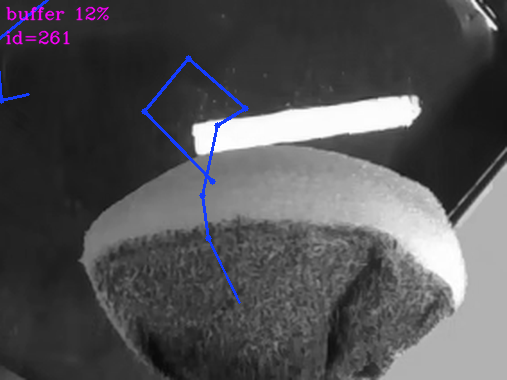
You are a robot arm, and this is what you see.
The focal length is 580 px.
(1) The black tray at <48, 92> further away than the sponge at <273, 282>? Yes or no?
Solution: Yes
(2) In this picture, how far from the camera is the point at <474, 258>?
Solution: Roughly 267 mm from the viewpoint.
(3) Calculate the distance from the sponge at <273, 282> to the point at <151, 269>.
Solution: My estimate is 16 mm.
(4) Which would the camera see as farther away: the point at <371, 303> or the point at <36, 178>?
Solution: The point at <36, 178> is further away.
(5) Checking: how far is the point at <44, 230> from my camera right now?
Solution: Looks like 227 mm.
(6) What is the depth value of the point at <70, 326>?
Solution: Maybe 237 mm.
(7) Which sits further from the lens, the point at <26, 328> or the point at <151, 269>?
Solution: It's the point at <26, 328>.
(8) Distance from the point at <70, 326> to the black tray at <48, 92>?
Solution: 94 mm
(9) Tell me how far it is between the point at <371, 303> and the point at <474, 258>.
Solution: Roughly 213 mm.
